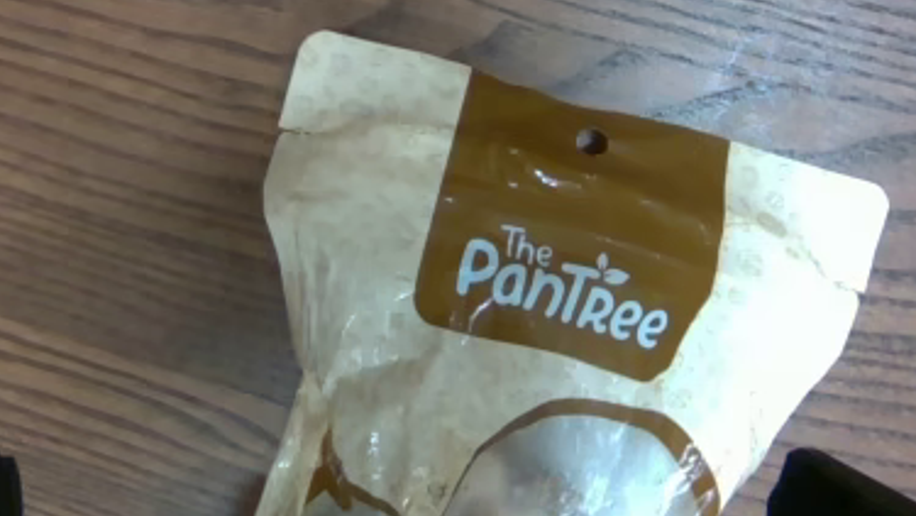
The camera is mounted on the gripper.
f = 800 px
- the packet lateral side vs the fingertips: right
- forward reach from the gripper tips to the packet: 8.7 centimetres
